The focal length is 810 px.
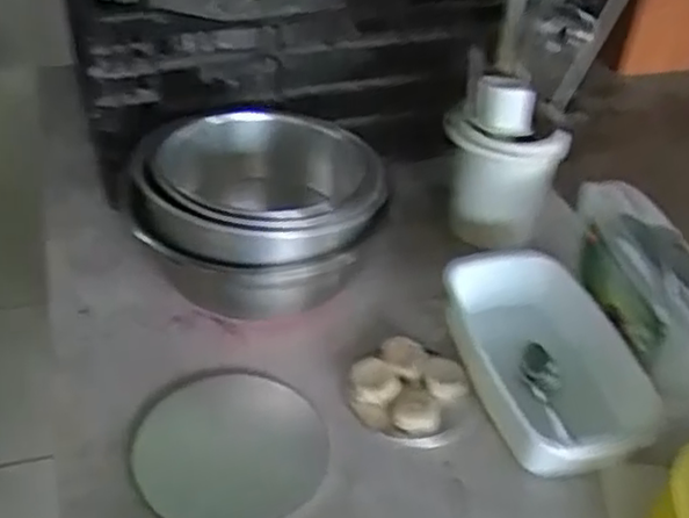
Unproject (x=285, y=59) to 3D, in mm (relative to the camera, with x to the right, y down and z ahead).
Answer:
(-64, -217, 885)

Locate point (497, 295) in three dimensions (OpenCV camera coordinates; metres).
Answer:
(0.153, 0.037, 0.815)

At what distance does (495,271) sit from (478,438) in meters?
0.175

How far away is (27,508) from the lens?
140.6cm

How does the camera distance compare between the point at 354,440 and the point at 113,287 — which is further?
the point at 113,287

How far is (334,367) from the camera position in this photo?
75.2 cm

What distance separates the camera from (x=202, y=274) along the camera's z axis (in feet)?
2.353

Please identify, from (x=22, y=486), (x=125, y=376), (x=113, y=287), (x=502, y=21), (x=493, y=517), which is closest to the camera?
(x=493, y=517)

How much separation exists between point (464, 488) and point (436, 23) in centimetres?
52.4

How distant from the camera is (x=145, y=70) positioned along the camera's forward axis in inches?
32.14

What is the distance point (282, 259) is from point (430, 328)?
0.211 metres

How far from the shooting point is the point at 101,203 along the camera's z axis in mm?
915

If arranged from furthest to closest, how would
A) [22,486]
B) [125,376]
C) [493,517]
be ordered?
[22,486] → [125,376] → [493,517]

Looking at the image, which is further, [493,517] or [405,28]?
[405,28]

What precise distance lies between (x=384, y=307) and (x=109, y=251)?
301 millimetres

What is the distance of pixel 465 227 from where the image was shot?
904 millimetres

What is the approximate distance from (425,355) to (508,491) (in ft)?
0.502

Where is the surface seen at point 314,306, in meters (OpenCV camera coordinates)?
(-0.029, 0.045, 0.785)

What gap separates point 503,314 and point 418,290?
9.0cm

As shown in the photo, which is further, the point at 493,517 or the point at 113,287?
the point at 113,287

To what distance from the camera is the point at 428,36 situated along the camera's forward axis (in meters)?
0.931

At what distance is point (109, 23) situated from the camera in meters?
0.809

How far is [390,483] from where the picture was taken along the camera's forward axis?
67.8 centimetres
